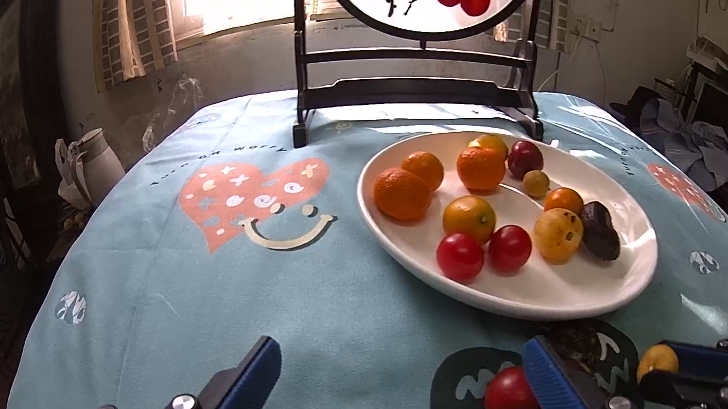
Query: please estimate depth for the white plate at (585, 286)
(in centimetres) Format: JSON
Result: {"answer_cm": 19.9}
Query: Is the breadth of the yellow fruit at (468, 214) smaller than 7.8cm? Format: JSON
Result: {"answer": true}
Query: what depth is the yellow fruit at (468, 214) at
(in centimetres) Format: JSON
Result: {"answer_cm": 20.1}
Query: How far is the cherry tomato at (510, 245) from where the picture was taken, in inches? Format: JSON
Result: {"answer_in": 7.7}
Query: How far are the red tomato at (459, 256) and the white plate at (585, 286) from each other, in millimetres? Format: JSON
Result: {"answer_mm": 100}
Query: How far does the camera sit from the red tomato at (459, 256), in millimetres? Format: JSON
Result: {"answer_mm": 188}
